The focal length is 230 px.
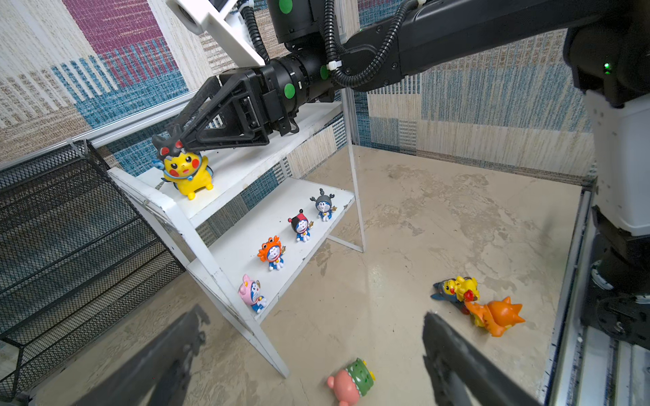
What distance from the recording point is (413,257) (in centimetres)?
50.8

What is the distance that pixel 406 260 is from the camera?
1.664ft

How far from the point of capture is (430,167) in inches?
29.20

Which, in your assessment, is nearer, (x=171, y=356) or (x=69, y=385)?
(x=171, y=356)

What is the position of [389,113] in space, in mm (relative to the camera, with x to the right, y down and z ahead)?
(295, -296, 868)

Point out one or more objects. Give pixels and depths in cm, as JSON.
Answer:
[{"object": "black-hooded toy", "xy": [185, 168], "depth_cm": 22.1}]

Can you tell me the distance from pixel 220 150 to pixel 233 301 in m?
0.19

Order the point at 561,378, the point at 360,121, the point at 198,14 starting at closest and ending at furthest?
the point at 198,14 → the point at 561,378 → the point at 360,121

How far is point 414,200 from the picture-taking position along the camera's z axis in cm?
64.4

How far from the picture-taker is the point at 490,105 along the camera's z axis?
0.63 metres

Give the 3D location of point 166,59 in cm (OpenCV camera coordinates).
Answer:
(-33.4, -29.4, 52.2)

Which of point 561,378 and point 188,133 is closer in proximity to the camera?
point 188,133

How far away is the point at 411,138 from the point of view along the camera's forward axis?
856 millimetres

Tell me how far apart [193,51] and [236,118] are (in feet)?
1.46

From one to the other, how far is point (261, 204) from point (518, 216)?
592 mm

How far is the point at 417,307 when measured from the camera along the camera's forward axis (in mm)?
428

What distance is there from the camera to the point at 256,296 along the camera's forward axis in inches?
11.81

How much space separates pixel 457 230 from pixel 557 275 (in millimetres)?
170
